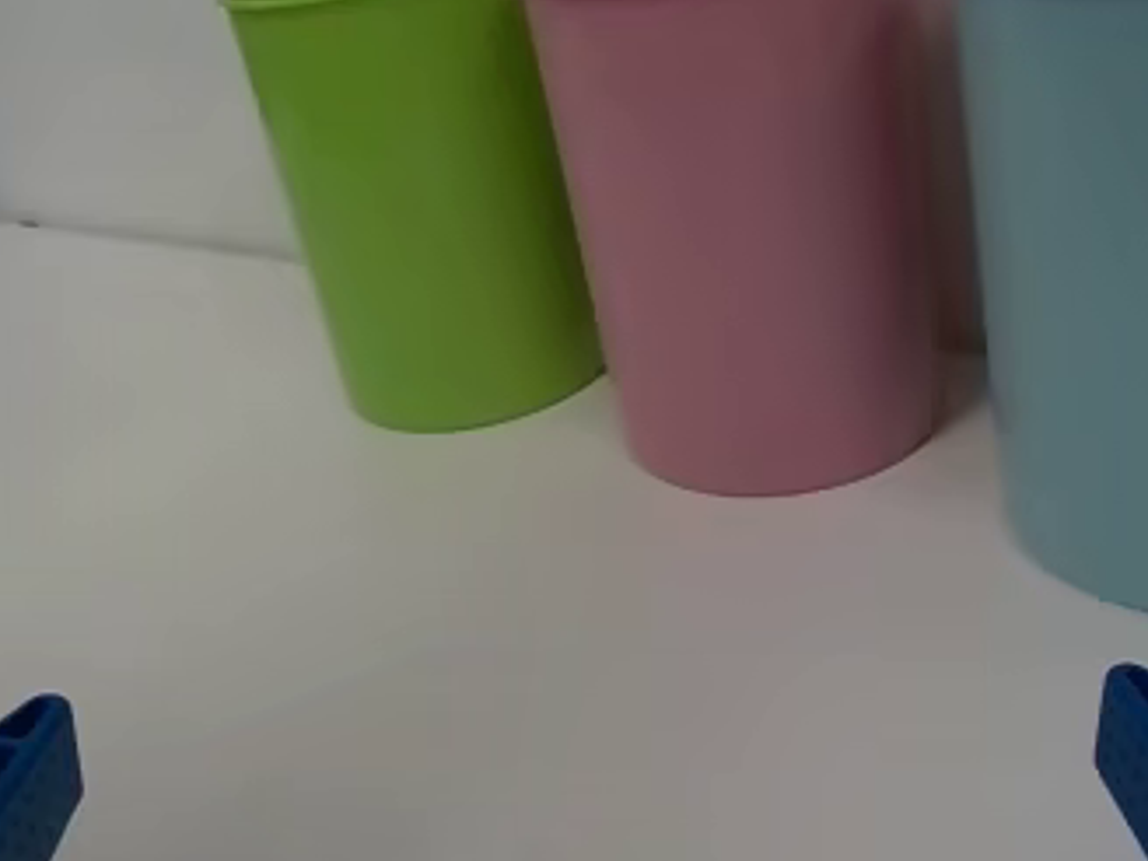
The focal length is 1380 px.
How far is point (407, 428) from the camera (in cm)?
69.3
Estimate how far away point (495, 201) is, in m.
0.639
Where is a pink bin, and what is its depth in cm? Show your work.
Position in the image: (736, 138)
Opposite edges: (582, 234), (920, 162)
Size in pixels = √((920 − 582)² + (234 − 162)²) = 346 px
True size ≈ 14.0 cm
Depth = focal length × true size ÷ size in pixels = 1380 × 14.0 ÷ 346 = 55.8 cm
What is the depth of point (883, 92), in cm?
52.6
